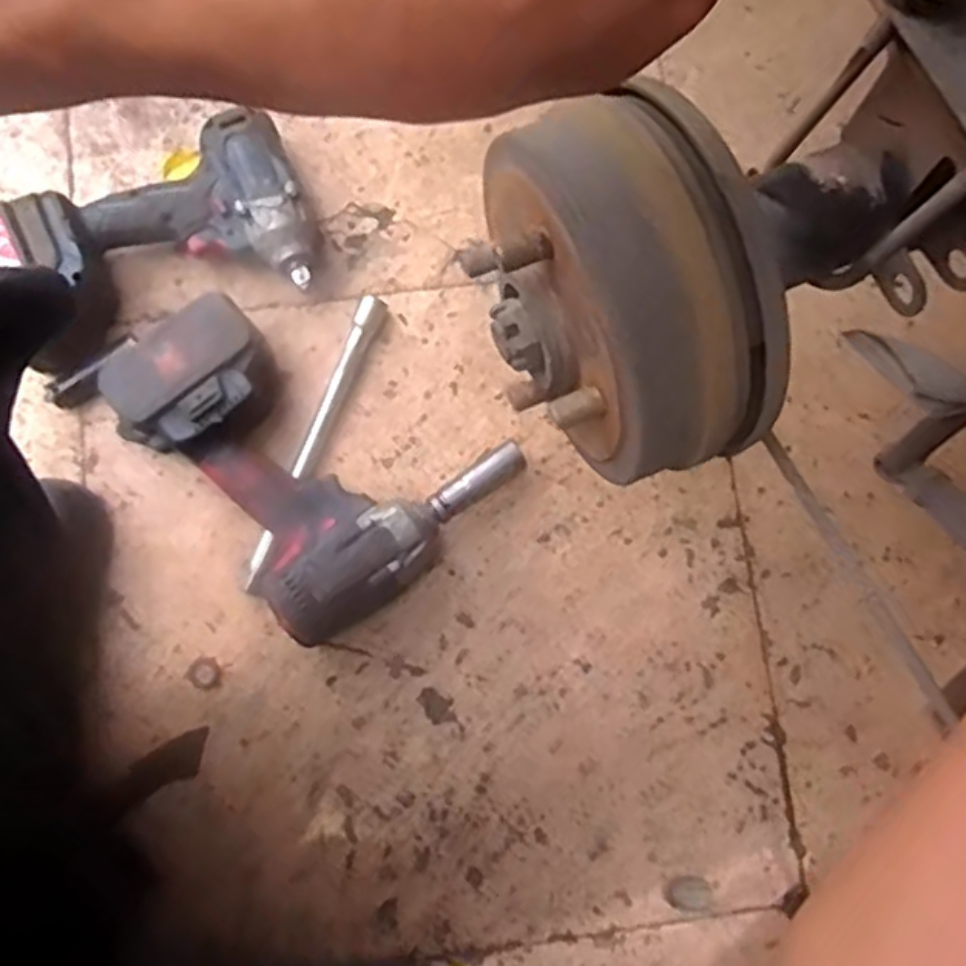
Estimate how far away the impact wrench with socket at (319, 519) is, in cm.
63.9
